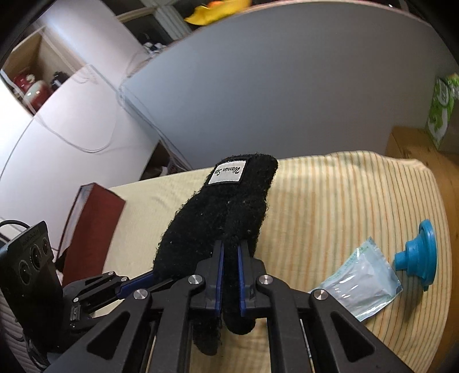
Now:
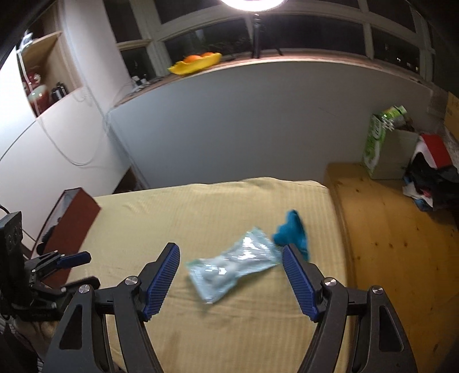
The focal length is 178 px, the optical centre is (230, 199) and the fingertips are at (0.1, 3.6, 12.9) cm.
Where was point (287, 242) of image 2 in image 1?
[417, 270]
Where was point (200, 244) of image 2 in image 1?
[286, 268]
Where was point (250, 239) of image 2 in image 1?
[361, 260]
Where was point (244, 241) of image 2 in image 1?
[354, 265]
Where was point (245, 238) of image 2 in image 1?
[354, 258]
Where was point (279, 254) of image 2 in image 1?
[399, 285]
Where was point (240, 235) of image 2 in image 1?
[345, 253]
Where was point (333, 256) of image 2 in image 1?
[445, 283]
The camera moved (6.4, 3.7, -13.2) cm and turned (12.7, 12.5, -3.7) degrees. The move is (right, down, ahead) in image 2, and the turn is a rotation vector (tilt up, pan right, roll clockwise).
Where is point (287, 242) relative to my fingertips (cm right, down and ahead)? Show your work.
In image 1: (417, 270)
Lens distortion: too large to triangulate
Estimated depth ≈ 23.0 cm
Right of the camera ≈ 7.8 cm
Down from the camera ≈ 5.9 cm
Offset = (right, down, depth) - fingertips = (7.8, 5.9, 23.0) - (0.1, 3.6, 12.9) = (7.7, 2.3, 10.1) cm
Would the fingertips close on that exact spot? no
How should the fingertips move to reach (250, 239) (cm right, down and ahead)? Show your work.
In image 1: (361, 260)
Lens distortion: too large to triangulate
Estimated depth ≈ 25.8 cm
Right of the camera = (x - centre x) * depth / focal length = (250 - 230) * 25.8 / 178 = 2.9 cm
Down from the camera = (y - centre y) * depth / focal length = (239 - 199) * 25.8 / 178 = 5.8 cm
Offset = (right, down, depth) - fingertips = (2.9, 5.8, 25.8) - (0.1, 3.6, 12.9) = (2.8, 2.2, 12.9) cm
Would the fingertips close on that exact spot? no
